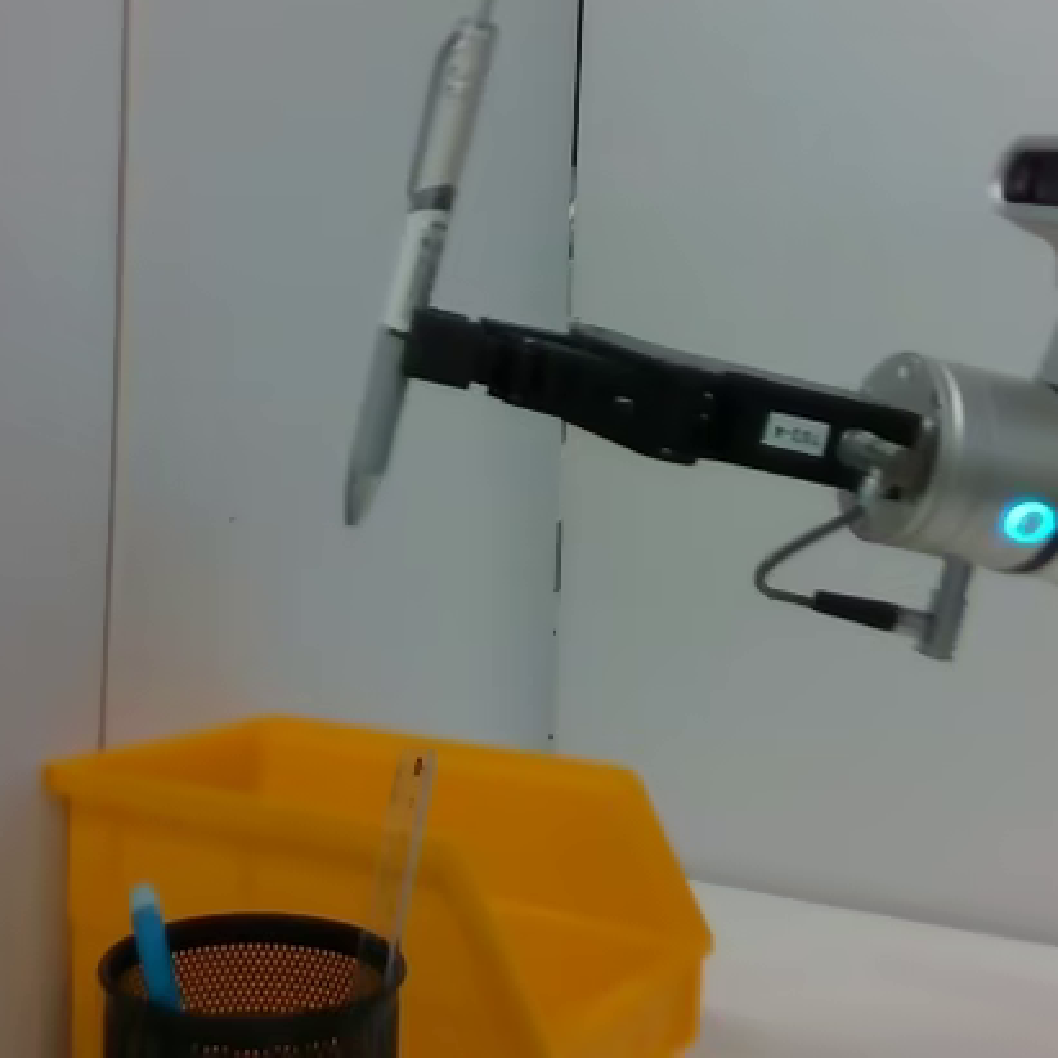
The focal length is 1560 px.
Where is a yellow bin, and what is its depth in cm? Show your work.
Pixel: (559, 940)
Edges: (70, 888), (688, 888)
Apparent size = 688 − 70 = 618 px
Physical size ≈ 23.2 cm
Distance from the camera = focal length × physical size ÷ apparent size = 1560 × 23.2 ÷ 618 = 58.6 cm
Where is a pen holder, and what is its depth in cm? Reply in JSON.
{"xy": [274, 987], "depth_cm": 45.7}
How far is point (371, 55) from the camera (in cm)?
77.2
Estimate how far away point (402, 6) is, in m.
0.796
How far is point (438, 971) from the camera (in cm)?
50.3
